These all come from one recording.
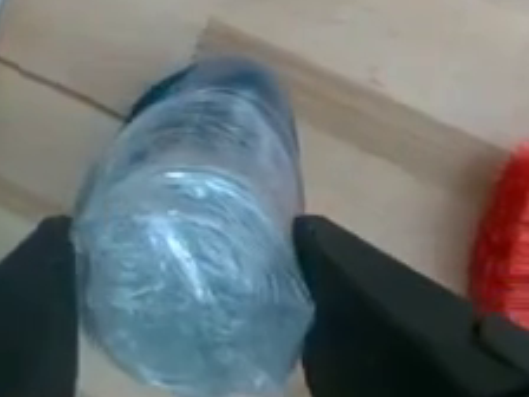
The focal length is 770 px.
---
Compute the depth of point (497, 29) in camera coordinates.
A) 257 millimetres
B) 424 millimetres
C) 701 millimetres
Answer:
A
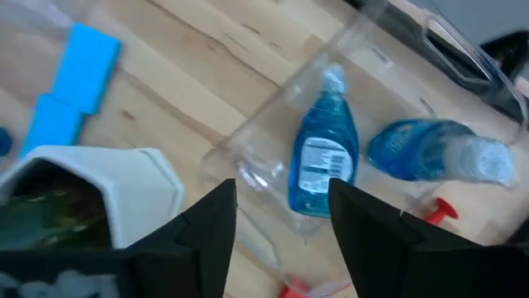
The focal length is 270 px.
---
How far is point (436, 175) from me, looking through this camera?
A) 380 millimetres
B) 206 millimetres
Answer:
B
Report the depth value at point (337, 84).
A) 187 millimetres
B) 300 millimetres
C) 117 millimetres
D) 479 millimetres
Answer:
B
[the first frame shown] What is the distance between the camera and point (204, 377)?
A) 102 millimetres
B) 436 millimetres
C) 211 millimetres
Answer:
A
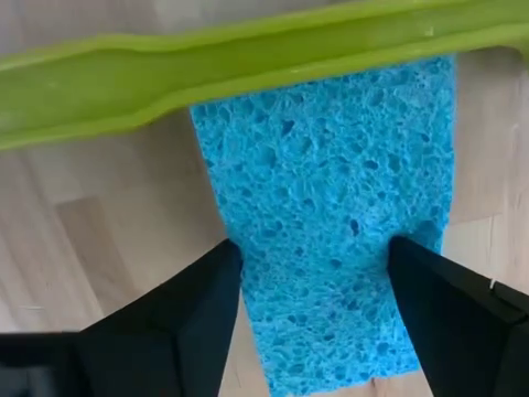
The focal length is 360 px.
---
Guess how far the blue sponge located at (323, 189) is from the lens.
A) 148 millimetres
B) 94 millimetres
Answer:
B
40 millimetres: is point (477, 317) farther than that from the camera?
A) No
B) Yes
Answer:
B
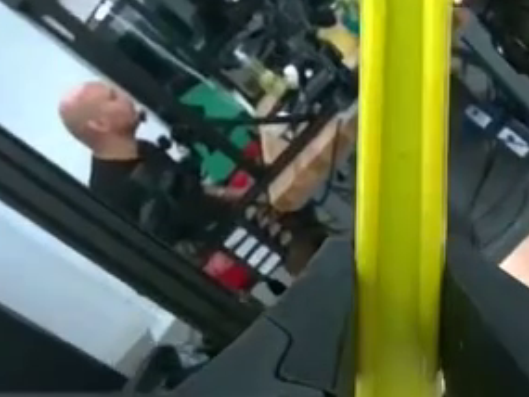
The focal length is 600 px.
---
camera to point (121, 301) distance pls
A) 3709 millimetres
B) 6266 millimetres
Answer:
A
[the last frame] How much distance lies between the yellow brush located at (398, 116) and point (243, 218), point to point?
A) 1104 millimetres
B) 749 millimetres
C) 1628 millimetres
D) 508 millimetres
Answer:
C
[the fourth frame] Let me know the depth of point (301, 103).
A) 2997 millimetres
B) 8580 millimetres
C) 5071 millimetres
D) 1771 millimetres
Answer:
D
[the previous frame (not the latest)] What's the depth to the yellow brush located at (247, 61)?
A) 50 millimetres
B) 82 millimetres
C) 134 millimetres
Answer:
B
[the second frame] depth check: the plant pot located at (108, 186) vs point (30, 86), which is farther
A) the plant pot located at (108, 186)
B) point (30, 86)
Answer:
B
